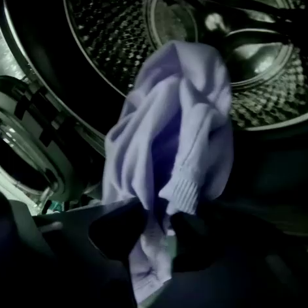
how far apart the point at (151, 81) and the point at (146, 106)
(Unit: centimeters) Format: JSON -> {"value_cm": 4.3}
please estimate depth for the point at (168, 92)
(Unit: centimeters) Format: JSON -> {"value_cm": 9.6}
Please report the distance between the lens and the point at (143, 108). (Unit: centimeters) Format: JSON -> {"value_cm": 10.7}
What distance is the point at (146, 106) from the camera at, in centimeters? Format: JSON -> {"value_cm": 10.6}
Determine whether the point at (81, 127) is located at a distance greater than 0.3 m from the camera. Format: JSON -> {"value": false}
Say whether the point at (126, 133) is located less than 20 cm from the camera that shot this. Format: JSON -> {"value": true}
